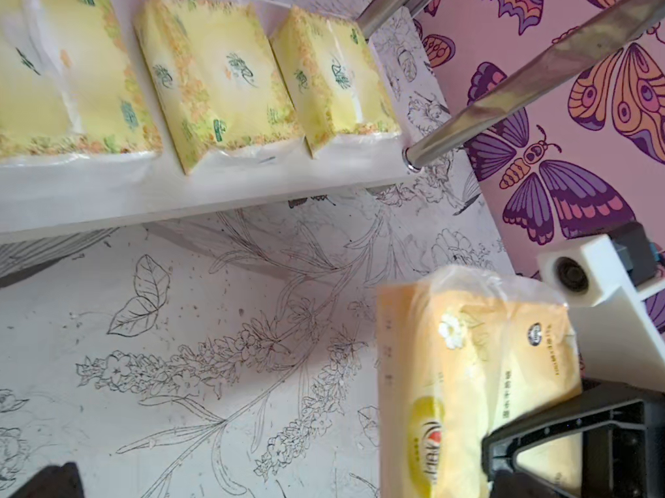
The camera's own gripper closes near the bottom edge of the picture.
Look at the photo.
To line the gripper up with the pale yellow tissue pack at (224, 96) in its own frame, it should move 5 centimeters left and 3 centimeters up.
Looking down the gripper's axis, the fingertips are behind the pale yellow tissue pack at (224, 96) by 27 centimeters.
